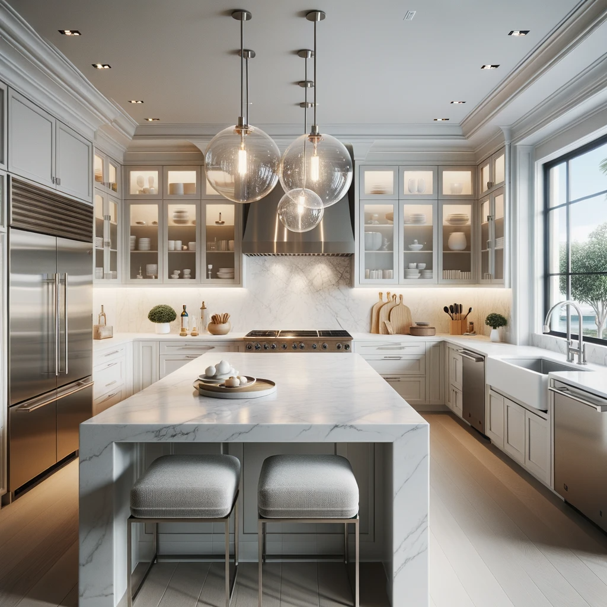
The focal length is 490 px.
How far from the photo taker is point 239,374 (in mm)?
2789

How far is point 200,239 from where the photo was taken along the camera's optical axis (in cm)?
539

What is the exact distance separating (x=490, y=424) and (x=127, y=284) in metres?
3.94

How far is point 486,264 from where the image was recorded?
511 centimetres

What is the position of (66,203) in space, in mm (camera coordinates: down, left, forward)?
(-772, 1825, 3760)

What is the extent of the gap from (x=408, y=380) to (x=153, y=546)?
11.2ft

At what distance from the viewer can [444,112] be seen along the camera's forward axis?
4.56 m

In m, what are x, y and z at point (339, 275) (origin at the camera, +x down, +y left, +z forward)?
(-0.33, -0.42, 5.77)

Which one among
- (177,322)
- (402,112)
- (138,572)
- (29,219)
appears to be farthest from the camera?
(177,322)

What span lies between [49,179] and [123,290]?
2344 millimetres

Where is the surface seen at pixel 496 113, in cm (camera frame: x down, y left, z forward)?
(-163, -166, 421)

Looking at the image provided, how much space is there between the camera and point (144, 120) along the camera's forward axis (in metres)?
4.78

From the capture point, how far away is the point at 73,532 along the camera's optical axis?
2688 mm

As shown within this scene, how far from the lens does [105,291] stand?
5.39m

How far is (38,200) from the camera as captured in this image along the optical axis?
338 centimetres

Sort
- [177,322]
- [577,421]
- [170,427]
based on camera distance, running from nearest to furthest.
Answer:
[170,427] → [577,421] → [177,322]

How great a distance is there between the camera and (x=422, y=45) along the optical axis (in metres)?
3.25

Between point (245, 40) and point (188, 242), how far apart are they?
264cm

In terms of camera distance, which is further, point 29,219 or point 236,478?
point 29,219

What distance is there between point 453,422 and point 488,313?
1273mm

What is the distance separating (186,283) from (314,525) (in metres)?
3.60

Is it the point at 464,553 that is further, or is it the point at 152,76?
the point at 152,76

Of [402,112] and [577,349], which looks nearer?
[577,349]
